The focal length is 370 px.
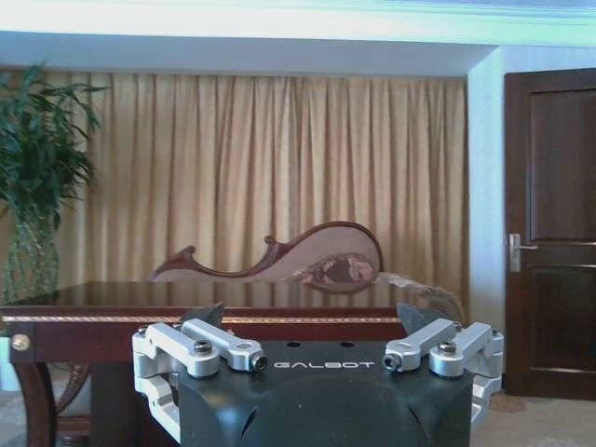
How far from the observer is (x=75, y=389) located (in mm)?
1611

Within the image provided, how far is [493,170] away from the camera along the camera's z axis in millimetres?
2484

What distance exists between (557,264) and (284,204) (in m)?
1.961

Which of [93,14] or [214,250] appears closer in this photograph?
[93,14]

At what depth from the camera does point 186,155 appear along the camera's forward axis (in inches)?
123.33

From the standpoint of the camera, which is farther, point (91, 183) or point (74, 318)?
point (91, 183)

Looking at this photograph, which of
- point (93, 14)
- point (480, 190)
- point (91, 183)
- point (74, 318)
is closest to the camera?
point (74, 318)

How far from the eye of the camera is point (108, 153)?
10.142ft

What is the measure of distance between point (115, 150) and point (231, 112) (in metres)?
1.044

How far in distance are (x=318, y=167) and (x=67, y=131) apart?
1923 millimetres

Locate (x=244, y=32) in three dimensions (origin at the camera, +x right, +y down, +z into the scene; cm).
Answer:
(-32.2, -125.9, 235.1)

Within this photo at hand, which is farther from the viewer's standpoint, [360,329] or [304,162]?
[304,162]

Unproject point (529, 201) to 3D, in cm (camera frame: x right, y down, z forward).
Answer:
(147.1, -15.3, 226.3)

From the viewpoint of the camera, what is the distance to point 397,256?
3212 millimetres

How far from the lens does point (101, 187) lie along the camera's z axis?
10.117ft

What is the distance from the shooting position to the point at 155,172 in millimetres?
3113

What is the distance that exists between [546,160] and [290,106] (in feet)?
6.396

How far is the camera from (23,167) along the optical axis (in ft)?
7.501

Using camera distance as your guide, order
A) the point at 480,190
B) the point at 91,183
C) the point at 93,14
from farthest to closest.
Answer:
the point at 91,183
the point at 480,190
the point at 93,14

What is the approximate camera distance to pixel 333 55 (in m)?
2.626

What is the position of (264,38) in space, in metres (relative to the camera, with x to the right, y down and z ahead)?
(-0.198, -1.233, 2.385)

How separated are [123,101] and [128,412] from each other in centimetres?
261.8

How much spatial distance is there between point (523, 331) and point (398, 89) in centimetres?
218.4
